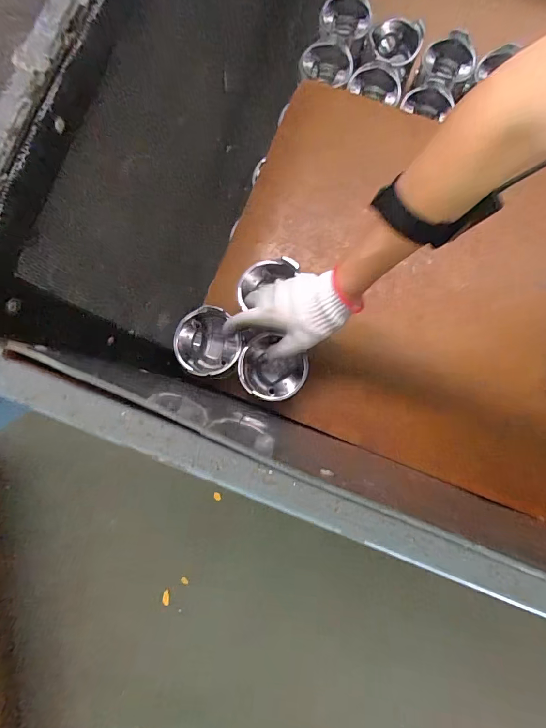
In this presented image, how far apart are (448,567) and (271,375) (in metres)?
0.39

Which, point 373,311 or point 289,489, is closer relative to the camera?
point 289,489

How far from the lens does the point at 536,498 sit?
0.54 meters

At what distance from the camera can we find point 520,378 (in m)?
0.57

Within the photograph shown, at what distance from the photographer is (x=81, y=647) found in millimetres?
814

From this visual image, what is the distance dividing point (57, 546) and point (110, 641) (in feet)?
0.78

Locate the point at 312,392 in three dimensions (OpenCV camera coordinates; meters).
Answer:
(0.059, 0.042, 0.562)

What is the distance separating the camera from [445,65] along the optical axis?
0.66 metres

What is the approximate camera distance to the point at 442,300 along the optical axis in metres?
0.57

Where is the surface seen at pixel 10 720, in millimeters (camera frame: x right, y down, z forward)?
(-508, 689, 741)

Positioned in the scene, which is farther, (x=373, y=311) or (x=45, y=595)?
(x=45, y=595)

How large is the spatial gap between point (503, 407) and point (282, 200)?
0.45 metres

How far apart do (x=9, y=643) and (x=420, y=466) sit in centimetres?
86.5

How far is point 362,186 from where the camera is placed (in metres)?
0.59

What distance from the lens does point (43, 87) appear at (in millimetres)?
219

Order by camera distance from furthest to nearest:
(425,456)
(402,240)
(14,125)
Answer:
(425,456), (402,240), (14,125)

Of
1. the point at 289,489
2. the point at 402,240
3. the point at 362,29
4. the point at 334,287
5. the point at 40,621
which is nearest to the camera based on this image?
the point at 289,489

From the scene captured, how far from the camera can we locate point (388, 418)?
56.8 cm

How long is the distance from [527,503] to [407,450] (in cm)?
17.5

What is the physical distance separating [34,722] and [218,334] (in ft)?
2.84

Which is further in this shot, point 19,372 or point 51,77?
point 51,77

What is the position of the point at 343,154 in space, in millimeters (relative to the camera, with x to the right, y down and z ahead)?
(108, -322, 588)

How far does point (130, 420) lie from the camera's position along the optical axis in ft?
0.64
